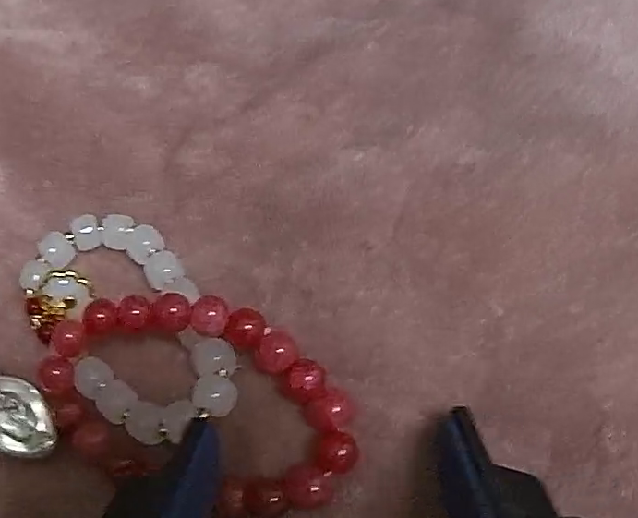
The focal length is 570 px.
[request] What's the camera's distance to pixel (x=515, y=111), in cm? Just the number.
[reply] 14.8
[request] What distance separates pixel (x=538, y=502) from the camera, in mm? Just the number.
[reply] 82
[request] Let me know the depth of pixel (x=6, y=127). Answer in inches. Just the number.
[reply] 6.4
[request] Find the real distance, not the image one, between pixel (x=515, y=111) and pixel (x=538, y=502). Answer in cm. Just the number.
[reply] 10.6
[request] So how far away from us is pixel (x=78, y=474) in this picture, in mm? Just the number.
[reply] 118
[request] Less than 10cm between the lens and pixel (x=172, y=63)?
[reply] no
